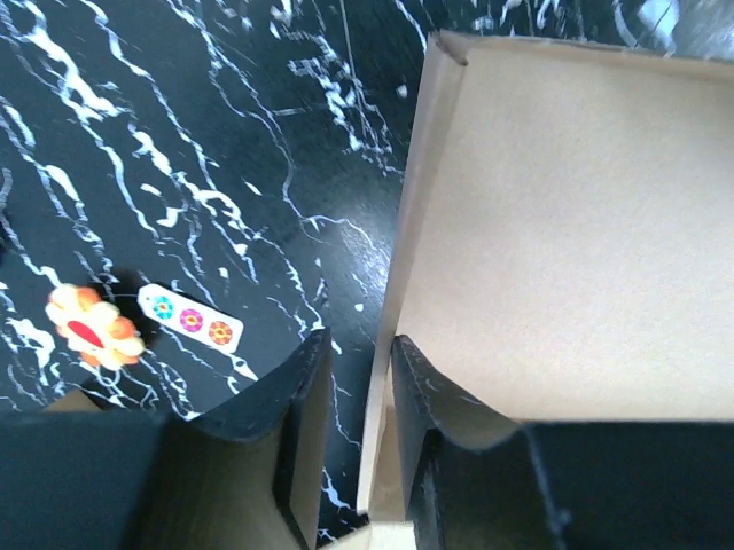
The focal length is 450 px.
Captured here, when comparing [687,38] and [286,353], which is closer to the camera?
[687,38]

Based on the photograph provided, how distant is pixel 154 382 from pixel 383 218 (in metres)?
0.212

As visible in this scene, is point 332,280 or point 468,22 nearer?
point 468,22

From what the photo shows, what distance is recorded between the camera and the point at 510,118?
16.7 centimetres

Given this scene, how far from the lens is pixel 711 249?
192 mm

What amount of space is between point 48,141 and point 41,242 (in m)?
0.071

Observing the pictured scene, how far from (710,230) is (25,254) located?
40.7 cm

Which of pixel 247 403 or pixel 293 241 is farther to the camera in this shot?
pixel 293 241

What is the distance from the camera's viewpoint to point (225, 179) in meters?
0.266

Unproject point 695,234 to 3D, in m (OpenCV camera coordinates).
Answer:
(0.139, -0.019, 0.189)

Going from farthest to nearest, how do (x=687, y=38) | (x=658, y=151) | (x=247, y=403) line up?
1. (x=687, y=38)
2. (x=658, y=151)
3. (x=247, y=403)

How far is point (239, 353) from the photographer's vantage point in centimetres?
30.5

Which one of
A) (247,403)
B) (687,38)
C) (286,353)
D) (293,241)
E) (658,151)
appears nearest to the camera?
(247,403)

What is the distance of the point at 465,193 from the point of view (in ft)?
0.598

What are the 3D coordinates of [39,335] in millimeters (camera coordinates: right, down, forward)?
(-248, 42, 333)

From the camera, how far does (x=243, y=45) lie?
240 mm

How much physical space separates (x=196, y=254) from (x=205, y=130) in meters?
0.078

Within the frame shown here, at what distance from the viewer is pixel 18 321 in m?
0.333

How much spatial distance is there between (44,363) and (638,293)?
0.403 m

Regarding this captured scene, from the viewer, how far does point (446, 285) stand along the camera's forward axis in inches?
7.88

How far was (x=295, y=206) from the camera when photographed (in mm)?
264

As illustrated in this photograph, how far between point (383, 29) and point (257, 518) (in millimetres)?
230

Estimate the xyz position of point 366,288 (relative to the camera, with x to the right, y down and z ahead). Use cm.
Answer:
(-0.1, 0.5, 27.2)
